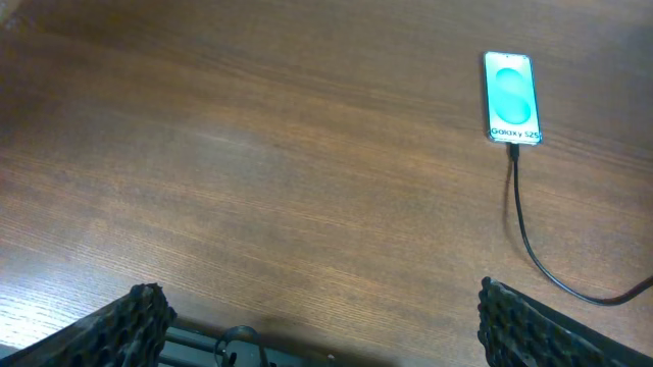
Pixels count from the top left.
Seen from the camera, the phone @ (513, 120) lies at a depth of 45.3 centimeters.
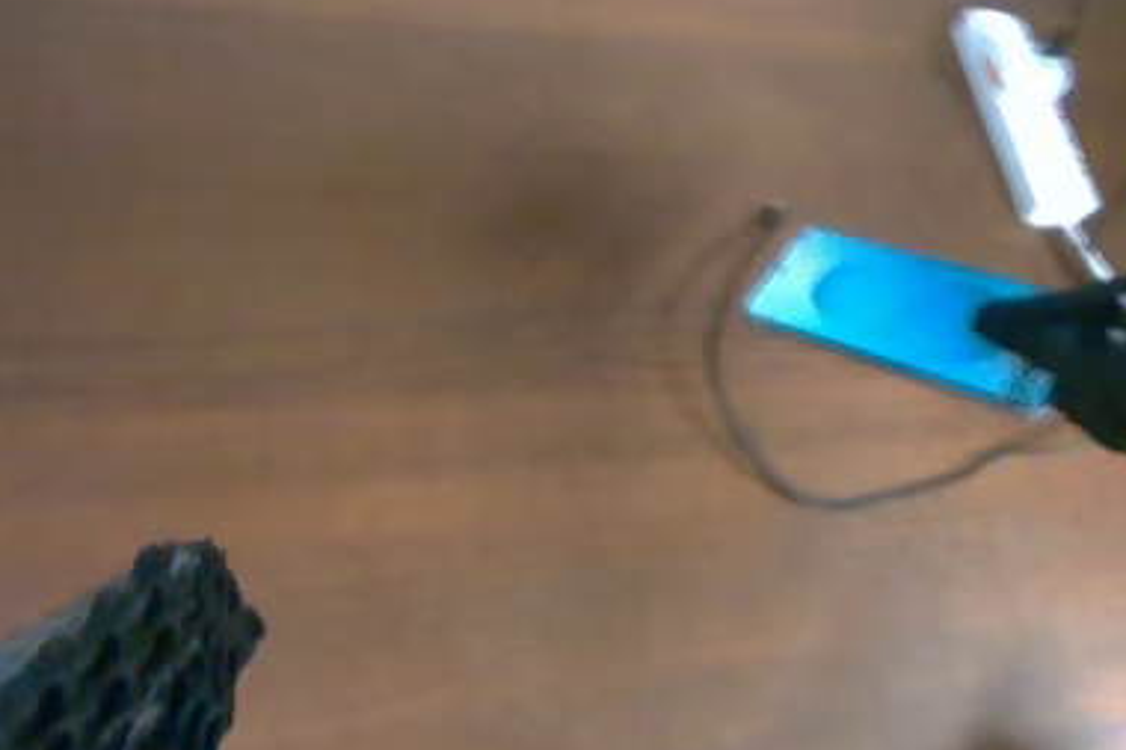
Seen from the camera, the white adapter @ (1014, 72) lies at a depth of 78.0 centimeters.
